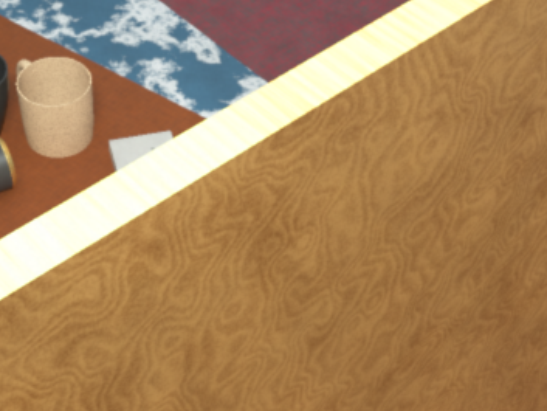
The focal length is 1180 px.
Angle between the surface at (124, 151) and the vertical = 90°
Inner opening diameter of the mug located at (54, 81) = 68 mm
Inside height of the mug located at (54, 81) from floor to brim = 67 mm
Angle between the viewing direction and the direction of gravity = 43°
